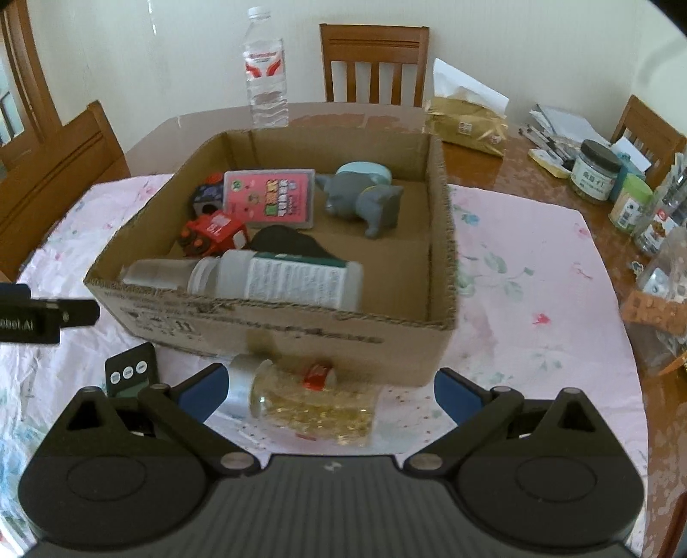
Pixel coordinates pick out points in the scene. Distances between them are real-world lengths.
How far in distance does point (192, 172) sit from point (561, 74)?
4.515ft

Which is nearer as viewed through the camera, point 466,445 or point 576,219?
point 466,445

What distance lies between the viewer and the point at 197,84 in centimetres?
109.0

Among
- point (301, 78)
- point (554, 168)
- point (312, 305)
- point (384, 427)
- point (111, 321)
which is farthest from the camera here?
point (301, 78)

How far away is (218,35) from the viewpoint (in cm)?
90.7

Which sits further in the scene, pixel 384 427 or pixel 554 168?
pixel 554 168

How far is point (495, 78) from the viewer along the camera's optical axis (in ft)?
2.948

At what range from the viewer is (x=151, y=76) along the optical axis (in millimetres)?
1047

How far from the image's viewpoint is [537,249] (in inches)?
11.19

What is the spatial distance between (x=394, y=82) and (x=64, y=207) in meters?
1.093

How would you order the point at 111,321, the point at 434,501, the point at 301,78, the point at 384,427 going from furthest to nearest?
the point at 301,78 > the point at 111,321 > the point at 384,427 > the point at 434,501

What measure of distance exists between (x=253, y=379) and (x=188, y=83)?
57.69 inches

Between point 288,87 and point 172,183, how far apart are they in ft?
3.576

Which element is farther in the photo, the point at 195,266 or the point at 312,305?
the point at 195,266

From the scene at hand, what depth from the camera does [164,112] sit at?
1.207 meters

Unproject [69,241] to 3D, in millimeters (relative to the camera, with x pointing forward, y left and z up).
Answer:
(338, 375, 76)

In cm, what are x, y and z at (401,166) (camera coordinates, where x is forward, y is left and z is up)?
(33.3, -7.7, 14.4)

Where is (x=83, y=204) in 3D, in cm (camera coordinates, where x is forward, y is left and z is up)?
(39.6, 41.1, 15.0)

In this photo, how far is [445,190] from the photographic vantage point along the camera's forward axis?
22.1 cm

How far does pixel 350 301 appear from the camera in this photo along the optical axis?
17.0cm

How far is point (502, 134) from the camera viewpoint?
37.4 cm

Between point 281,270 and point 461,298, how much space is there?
0.156 metres

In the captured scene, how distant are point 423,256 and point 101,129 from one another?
0.666 m
